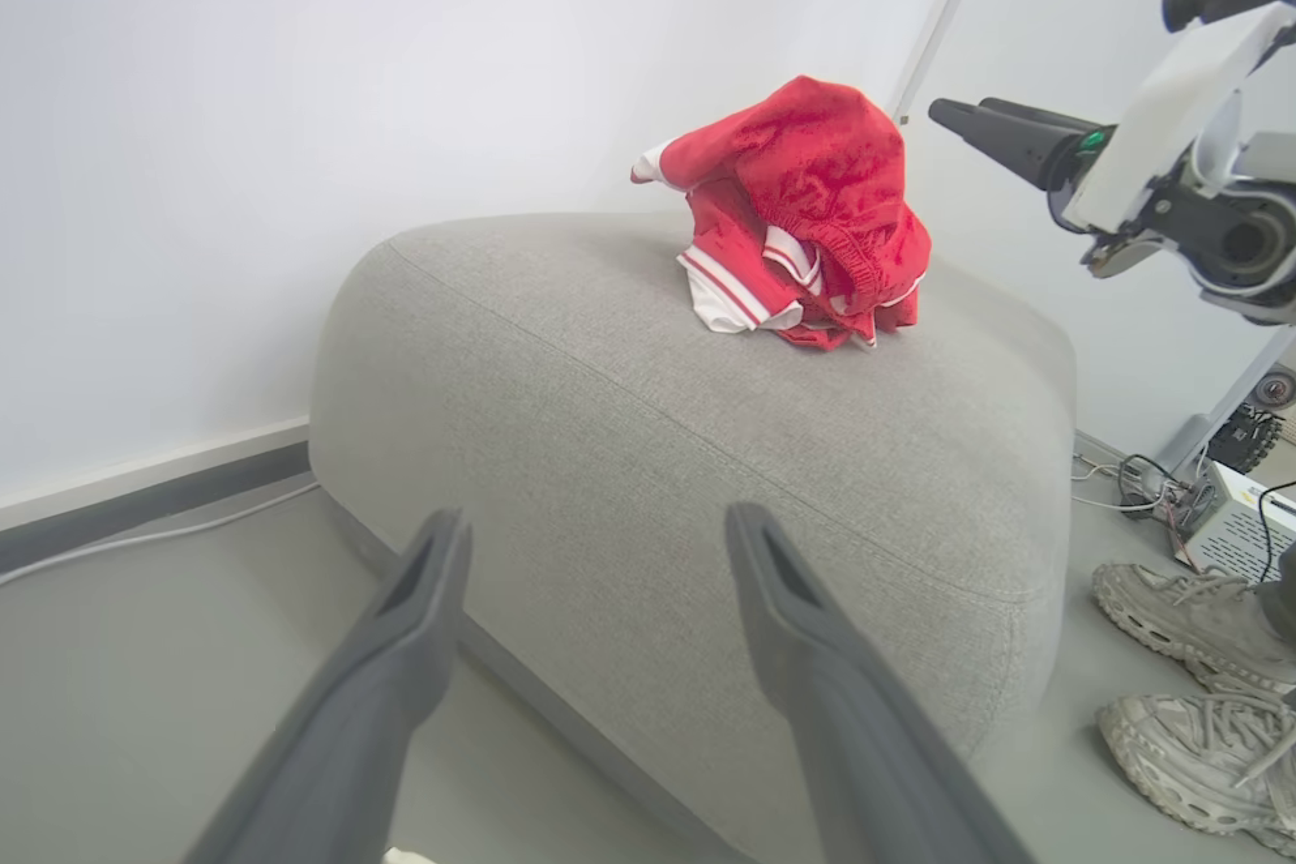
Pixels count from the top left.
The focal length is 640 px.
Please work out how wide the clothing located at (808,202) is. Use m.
Looks like 0.153 meters.
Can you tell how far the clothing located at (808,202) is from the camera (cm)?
Close to 43.0 centimeters.
